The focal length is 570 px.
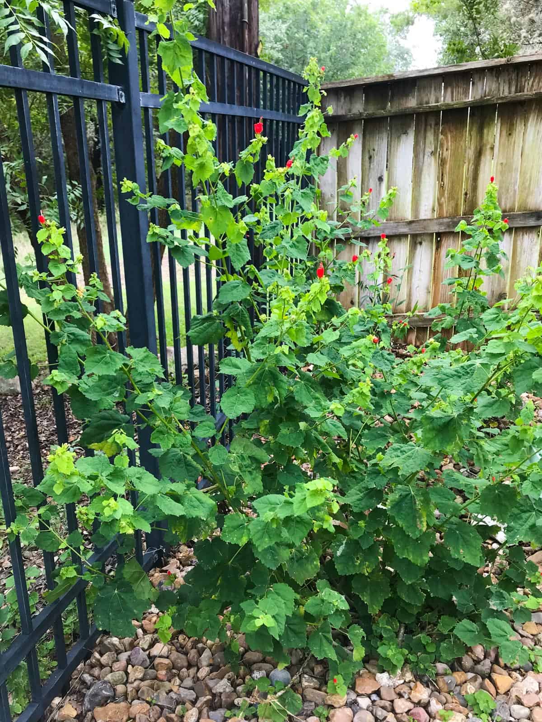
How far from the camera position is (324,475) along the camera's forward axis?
1.96 metres

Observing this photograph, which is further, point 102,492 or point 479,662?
point 479,662

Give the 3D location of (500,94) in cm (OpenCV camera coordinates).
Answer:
(172, -200, 425)

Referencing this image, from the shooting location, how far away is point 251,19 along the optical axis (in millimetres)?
3520

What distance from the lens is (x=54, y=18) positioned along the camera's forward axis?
1351 mm

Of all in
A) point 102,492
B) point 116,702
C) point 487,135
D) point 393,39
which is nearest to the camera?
point 102,492

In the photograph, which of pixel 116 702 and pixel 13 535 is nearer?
pixel 13 535

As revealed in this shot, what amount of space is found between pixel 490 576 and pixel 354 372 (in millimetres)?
926

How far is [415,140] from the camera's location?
14.9ft

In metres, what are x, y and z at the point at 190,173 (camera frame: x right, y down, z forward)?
(-0.51, -1.20, 3.62)

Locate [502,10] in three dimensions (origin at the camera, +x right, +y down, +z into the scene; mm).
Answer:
(6010, -9100, 14695)

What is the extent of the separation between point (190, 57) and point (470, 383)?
1.16 m

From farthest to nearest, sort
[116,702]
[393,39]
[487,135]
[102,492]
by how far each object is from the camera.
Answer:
1. [393,39]
2. [487,135]
3. [116,702]
4. [102,492]

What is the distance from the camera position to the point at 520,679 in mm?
1872

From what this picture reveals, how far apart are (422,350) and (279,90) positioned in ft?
6.70

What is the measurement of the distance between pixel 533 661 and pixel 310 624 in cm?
81

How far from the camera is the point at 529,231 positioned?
4465mm

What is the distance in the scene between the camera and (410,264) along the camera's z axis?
4781 mm

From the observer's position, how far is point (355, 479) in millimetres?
2043

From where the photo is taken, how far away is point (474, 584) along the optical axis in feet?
6.19

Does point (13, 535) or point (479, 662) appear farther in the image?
point (479, 662)

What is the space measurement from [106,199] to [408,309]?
3.46 meters

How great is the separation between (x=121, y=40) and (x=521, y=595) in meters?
2.33
